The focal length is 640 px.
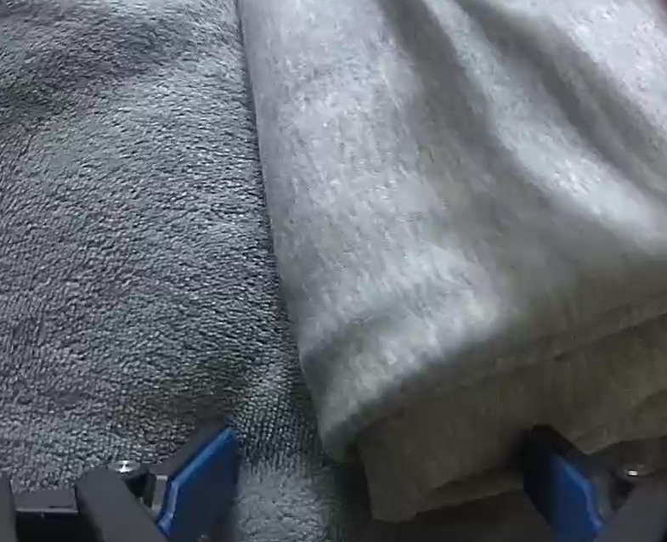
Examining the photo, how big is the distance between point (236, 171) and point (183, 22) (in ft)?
0.23

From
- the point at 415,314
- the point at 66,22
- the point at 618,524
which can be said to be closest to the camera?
the point at 618,524

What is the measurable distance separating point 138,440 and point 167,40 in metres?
0.14

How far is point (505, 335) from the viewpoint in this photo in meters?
0.12

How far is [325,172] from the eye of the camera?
154mm

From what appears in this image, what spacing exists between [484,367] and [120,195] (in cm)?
11.4

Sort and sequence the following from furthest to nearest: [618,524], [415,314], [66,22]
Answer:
[66,22] → [415,314] → [618,524]

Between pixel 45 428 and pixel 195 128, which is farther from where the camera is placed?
pixel 195 128

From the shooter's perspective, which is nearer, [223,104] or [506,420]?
[506,420]

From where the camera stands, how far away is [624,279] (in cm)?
12.5

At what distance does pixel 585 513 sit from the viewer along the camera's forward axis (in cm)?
9.3

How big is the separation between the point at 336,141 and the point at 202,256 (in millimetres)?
51

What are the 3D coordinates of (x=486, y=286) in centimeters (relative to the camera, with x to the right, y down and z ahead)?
(3.2, 0.3, 12.9)

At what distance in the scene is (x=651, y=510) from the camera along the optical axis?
0.261 ft

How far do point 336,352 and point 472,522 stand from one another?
0.232 ft

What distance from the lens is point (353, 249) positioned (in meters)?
0.14

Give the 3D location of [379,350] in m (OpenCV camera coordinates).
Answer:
(0.009, 0.016, 0.127)

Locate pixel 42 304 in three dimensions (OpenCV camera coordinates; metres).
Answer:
(-0.076, 0.008, 0.152)

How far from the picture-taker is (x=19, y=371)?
0.467ft

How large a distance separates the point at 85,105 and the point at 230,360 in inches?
3.70

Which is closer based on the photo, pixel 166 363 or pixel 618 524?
pixel 618 524

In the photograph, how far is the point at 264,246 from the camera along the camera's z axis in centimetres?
18.3

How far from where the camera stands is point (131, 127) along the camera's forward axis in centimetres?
18.7
